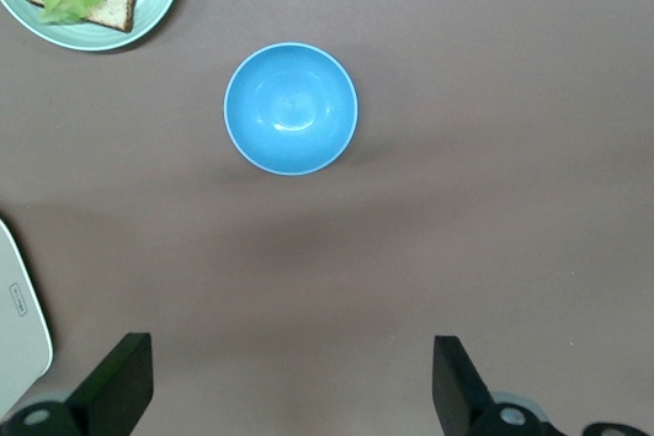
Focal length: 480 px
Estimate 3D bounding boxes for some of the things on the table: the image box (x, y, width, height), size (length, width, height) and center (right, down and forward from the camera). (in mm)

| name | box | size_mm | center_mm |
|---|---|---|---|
| blue bowl | [224, 43, 133, 133] | [131, 131, 48] | [-37, -116, 500] |

